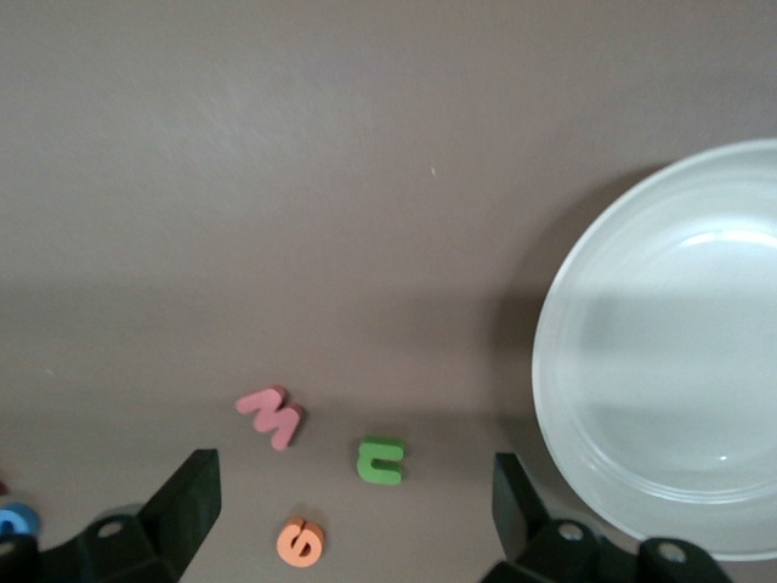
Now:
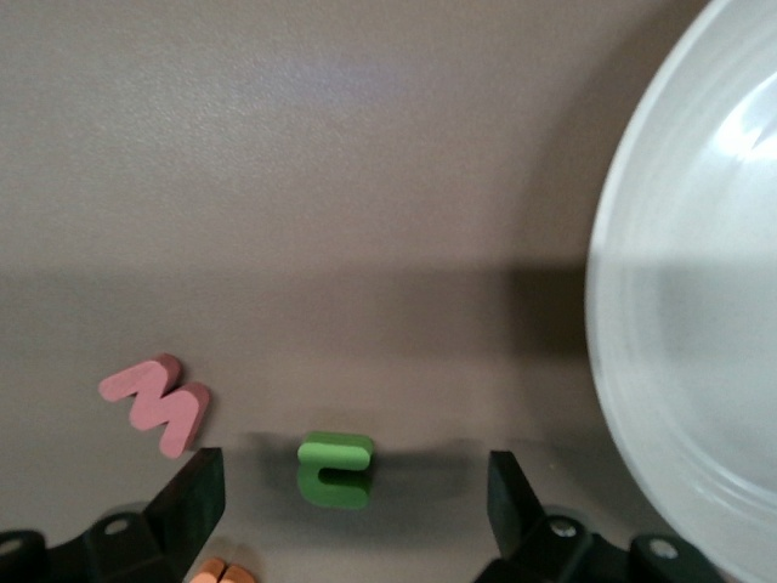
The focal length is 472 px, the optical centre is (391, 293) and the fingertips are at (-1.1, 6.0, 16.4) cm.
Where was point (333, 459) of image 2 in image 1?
[380, 453]
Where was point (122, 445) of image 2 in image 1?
[248, 442]
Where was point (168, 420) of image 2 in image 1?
[278, 426]
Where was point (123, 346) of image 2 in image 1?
[251, 379]
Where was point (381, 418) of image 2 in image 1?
[410, 427]
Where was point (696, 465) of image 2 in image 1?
[583, 445]
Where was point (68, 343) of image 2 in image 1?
[216, 375]
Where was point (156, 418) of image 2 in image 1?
[270, 425]
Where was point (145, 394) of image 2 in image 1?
[264, 409]
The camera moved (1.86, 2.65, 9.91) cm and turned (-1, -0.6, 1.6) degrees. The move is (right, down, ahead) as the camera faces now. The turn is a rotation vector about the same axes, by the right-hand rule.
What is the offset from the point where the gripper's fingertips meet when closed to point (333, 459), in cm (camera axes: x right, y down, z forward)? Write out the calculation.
Same point in image 1: (380, 453)
Lens distortion: small
With the camera's turn undone = (380, 453) rotated by (1, 0.6, -1.6) degrees = (389, 444)
Disparity in x = 389 − 333 = 56 px
Pixels from centre = 389 − 391 = -2 px
Depth = (focal length × move right − pixels from centre × move ahead) / disparity = (472 × 1.86 − (-2) × 9.91) / 56 = (877.92 − (-19.82)) / 56 = 897.74 / 56 = 16.0 cm
Right of the camera = (x − centre x) × depth / focal length = (333 − 391) × 16.0 / 472 = -2.0 cm
Down from the camera = (y − centre y) × depth / focal length = (459 − 293) × 16.0 / 472 = 5.6 cm
Offset = (right, down, depth) − fingertips = (-2.0, 5.6, 16.0) − (-1.1, 6.0, 16.4) = (-0.9, -0.4, -0.4) cm
Between the fingers? yes
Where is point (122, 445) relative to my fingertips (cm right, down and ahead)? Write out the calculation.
Same point in image 1: (248, 442)
Lens distortion: small
With the camera's turn undone = (248, 442) rotated by (1, 0.6, -1.6) degrees = (258, 436)
Disparity in x = 258 − 122 = 136 px
Pixels from centre = 258 − 391 = -133 px
Depth = (focal length × move right − pixels from centre × move ahead) / disparity = (472 × 1.86 − (-133) × 9.91) / 136 = (877.92 − (-1318.03)) / 136 = 2195.95 / 136 = 16.1 cm
Right of the camera ≈ -9.3 cm
Down from the camera ≈ 5.3 cm
Offset = (right, down, depth) − fingertips = (-9.3, 5.3, 16.1) − (-1.1, 6.0, 16.4) = (-8.2, -0.7, -0.3) cm
Between the fingers? no
